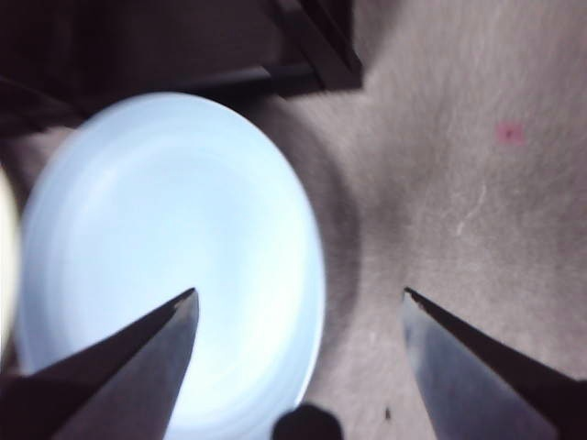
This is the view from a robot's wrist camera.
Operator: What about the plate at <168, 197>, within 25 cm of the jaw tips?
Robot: Yes.
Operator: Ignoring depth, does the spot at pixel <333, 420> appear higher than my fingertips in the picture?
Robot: No.
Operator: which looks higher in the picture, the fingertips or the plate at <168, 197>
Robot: The plate at <168, 197>.
